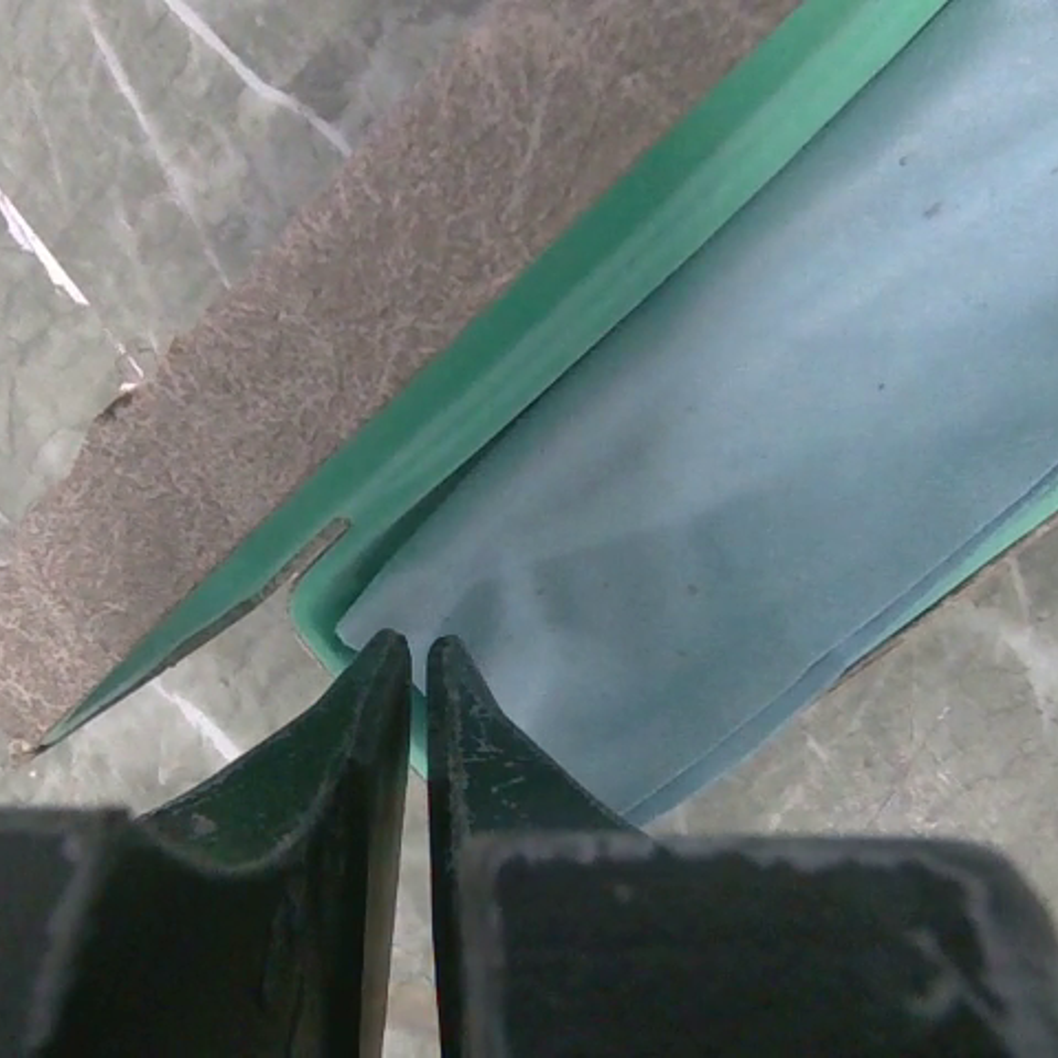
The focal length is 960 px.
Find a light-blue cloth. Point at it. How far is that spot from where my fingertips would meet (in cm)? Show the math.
Where the fingertips would meet: at (416, 647), depth ≈ 14.9 cm
Light-blue cloth: at (1026, 230), depth ≈ 13.2 cm
Forward = object depth − fingertip depth = 13.2 − 14.9 = -1.7 cm
Right of the fingertips ≈ 8.6 cm
Down from the fingertips ≈ -6.0 cm
Distance = √(forward² + right² + down²) = √((-1.7)² + 8.6² + (-6.0)²) = 10.6 cm
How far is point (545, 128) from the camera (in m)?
0.072
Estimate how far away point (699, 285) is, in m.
0.140
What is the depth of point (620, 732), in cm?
15.3
